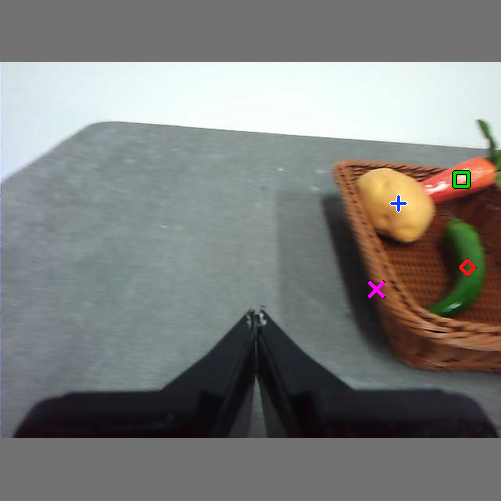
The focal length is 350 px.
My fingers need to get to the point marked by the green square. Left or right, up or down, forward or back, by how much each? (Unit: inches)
Right by 9.2 inches, up by 0.2 inches, forward by 11.6 inches
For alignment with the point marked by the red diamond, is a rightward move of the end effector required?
Yep
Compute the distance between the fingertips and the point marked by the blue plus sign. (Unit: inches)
Approx. 10.9 inches
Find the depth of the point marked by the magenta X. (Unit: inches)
Approx. 9.9 inches
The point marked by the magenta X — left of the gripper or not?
Nope
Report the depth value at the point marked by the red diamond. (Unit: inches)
Approx. 12.5 inches
